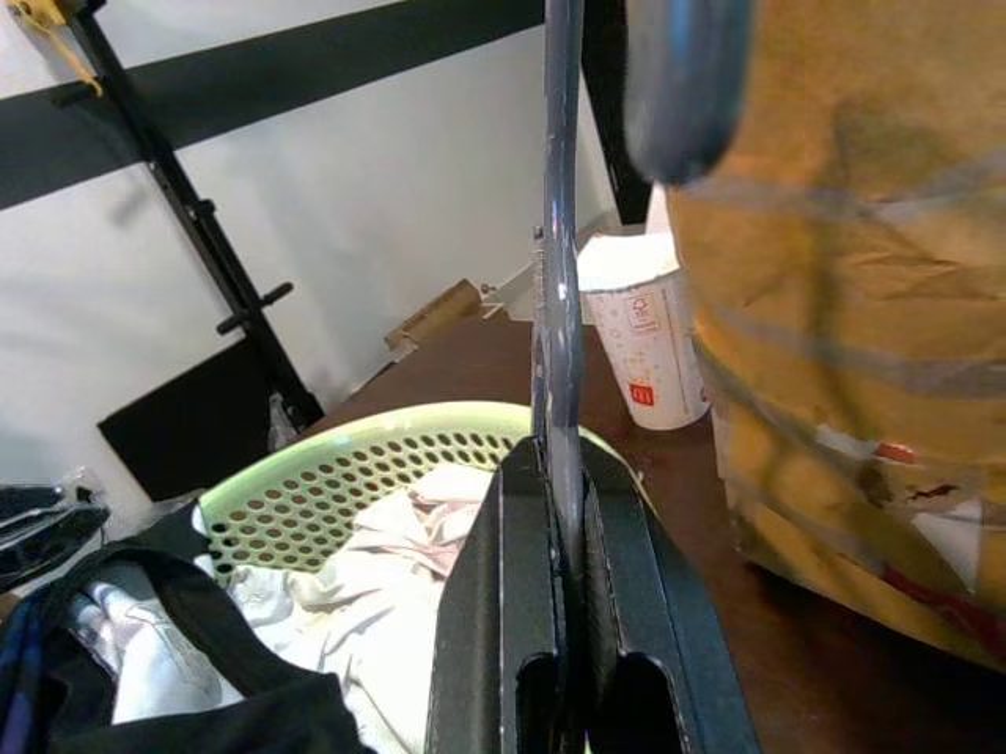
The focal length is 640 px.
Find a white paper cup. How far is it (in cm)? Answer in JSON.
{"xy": [631, 275], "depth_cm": 41.5}
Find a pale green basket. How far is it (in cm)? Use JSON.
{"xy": [280, 514], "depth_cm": 40.3}
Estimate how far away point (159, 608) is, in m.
0.313
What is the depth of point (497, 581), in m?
0.073
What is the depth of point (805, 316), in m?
0.185
